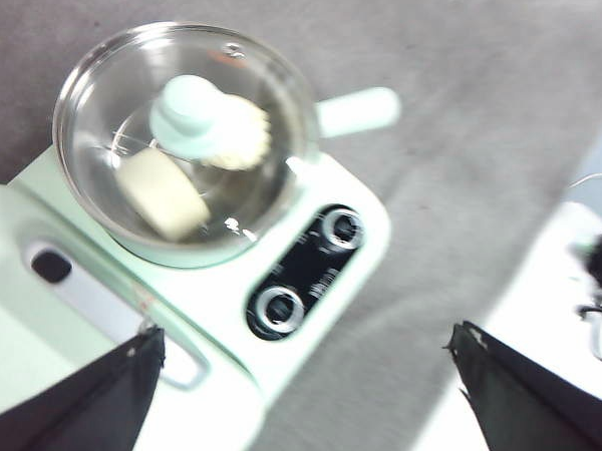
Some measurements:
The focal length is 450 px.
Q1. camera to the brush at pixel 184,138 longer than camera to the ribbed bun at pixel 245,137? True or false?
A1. False.

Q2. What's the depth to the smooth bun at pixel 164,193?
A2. 29.2 cm.

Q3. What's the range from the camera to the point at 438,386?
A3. 43.5 cm.

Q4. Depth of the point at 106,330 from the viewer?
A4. 30.1 cm.

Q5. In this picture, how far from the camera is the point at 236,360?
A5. 35.0 cm.

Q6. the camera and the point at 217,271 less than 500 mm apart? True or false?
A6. True.

